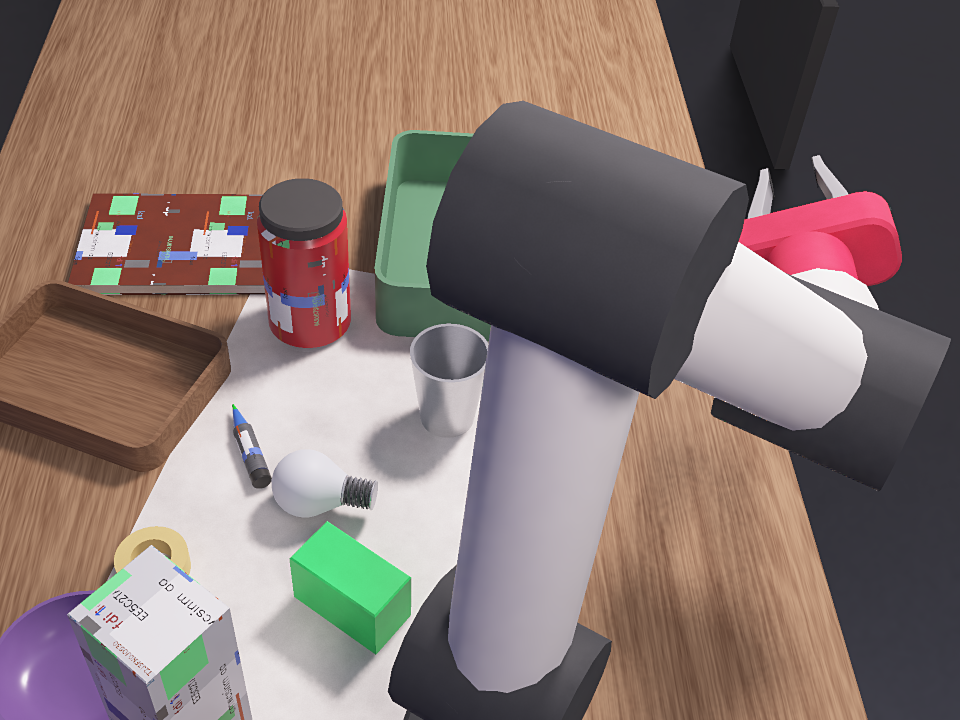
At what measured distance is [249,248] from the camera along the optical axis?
1169 mm

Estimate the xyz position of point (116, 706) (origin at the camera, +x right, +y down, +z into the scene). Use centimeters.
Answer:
(-23.2, 22.1, 72.5)

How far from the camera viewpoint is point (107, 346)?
107.9 centimetres

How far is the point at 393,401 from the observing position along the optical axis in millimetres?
1054

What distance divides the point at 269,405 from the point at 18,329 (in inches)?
10.02

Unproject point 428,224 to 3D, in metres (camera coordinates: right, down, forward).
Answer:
(-0.056, -0.146, 1.226)

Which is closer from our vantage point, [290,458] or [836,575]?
[290,458]

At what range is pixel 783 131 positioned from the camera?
2.835m

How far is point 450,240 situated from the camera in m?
0.478

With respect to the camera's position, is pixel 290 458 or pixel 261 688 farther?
pixel 290 458

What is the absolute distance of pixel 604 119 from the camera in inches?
54.47

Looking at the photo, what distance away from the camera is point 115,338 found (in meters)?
1.087

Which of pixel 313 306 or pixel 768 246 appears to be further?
pixel 313 306

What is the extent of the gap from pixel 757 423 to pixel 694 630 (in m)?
0.292

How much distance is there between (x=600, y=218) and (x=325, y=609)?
52.3 centimetres

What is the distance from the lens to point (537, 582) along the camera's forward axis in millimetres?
603

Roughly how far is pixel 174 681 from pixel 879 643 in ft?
5.279
